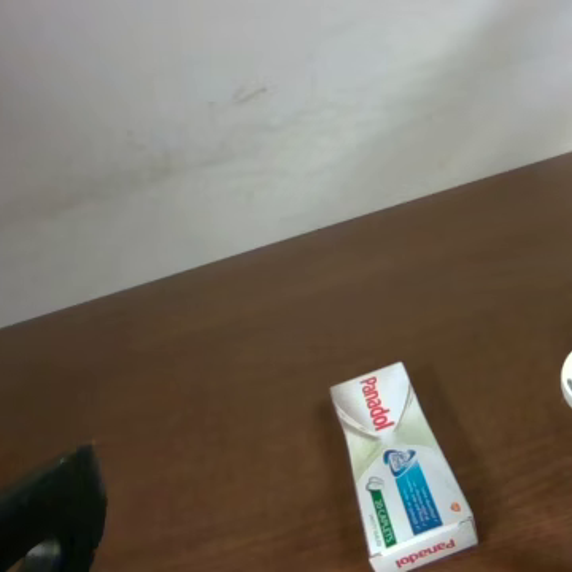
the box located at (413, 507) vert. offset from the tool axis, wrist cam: 5.2in down
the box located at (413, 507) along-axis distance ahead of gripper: 4.1in
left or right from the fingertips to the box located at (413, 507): right
